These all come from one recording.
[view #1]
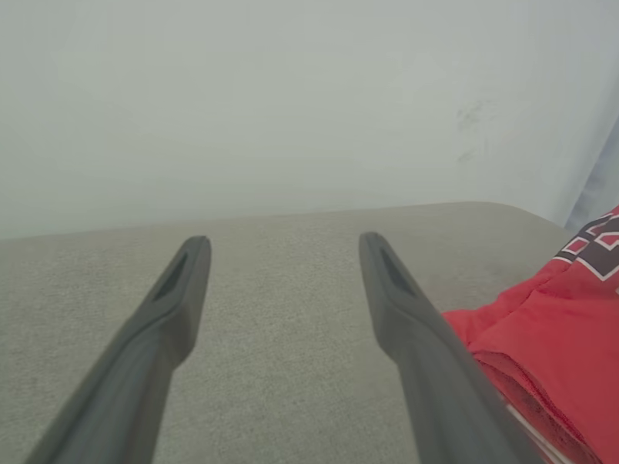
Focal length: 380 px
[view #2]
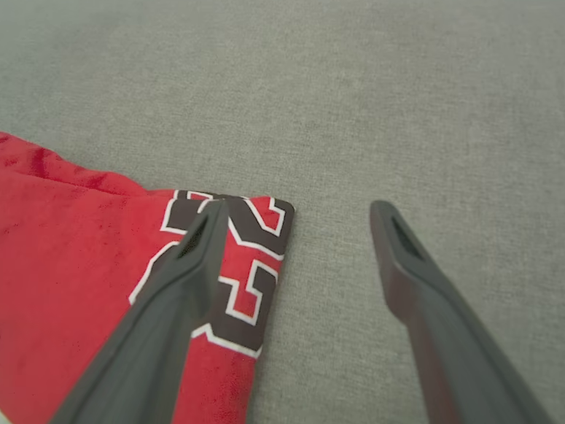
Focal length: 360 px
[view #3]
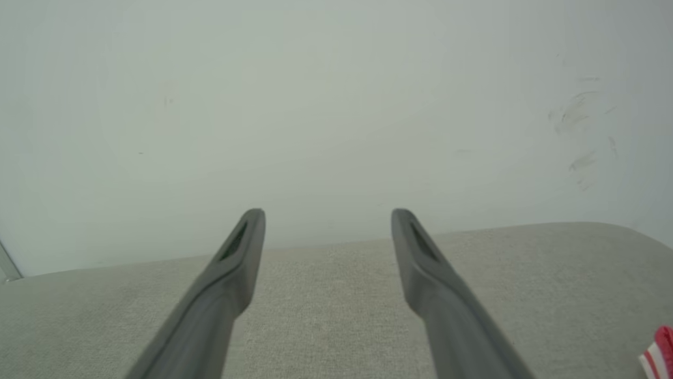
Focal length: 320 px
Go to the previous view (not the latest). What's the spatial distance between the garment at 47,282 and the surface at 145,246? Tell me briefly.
Roughly 0.054 meters.

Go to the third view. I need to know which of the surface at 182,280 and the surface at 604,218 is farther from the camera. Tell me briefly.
That would be the surface at 604,218.

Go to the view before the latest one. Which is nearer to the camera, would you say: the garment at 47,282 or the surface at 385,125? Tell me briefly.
The garment at 47,282.

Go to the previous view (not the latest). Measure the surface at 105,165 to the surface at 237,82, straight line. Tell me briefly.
Just about 0.121 meters.

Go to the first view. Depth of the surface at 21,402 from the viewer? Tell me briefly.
Roughly 0.213 meters.

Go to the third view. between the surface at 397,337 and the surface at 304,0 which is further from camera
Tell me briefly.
the surface at 304,0

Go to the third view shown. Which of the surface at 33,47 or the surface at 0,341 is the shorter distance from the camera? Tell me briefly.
Going with the surface at 0,341.

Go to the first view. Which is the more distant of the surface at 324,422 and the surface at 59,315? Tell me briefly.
It's the surface at 59,315.

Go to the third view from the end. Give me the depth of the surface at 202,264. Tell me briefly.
0.094 meters.

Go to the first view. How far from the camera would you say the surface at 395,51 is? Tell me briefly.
Roughly 0.654 meters from the viewpoint.

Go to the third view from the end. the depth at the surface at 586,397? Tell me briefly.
About 0.250 meters.

